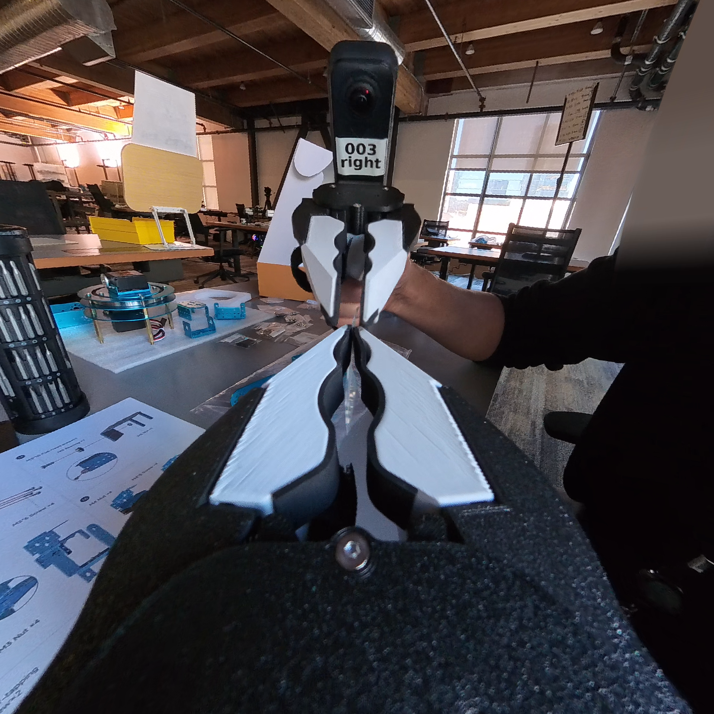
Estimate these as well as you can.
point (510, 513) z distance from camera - 0.06 meters.
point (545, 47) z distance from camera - 4.10 meters.
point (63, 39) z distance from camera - 3.33 meters.
